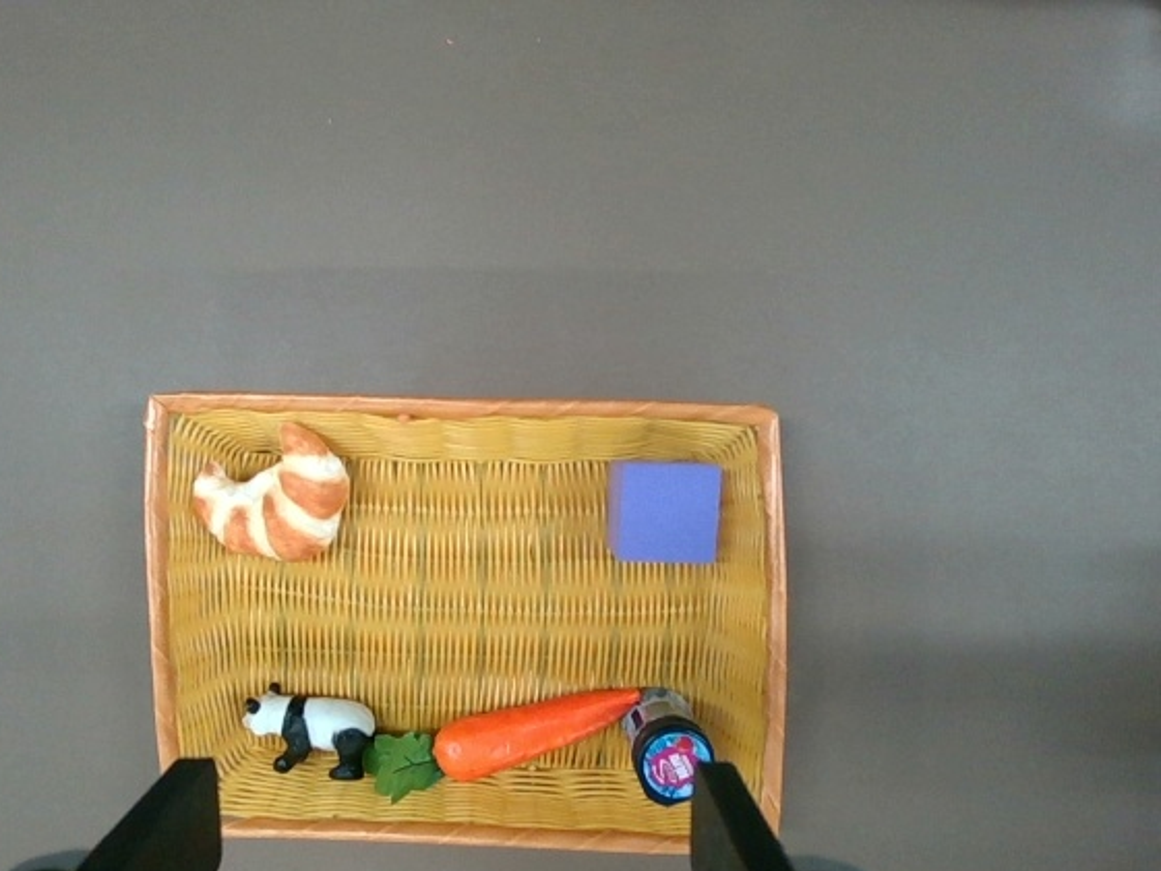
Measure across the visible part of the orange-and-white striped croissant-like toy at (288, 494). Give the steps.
Real size ≈ 9.5 cm
Opposite edges: (215, 535), (342, 466)
Apparent size = √((342 − 215)² + (535 − 466)²) = 145 px
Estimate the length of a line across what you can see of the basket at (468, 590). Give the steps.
Real size ≈ 39.6 cm
Opposite edges: (150, 617), (783, 629)
Apparent size = √((783 − 150)² + (629 − 617)²) = 633 px
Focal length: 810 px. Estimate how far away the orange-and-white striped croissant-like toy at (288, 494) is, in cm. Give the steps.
Distance = focal length × real size ÷ apparent size = 810 × 9.5 ÷ 145 = 53.1 cm
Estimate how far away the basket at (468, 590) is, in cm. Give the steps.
Distance = focal length × real size ÷ apparent size = 810 × 39.6 ÷ 633 = 50.7 cm
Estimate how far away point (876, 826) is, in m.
0.57
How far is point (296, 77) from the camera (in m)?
0.55
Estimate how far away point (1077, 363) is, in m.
0.55
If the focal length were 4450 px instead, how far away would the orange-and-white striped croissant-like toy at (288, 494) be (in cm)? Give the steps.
Distance = focal length × real size ÷ apparent size = 4450 × 9.5 ÷ 145 = 291.6 cm
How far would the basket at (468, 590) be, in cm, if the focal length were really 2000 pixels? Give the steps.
Distance = focal length × real size ÷ apparent size = 2000 × 39.6 ÷ 633 = 125.1 cm
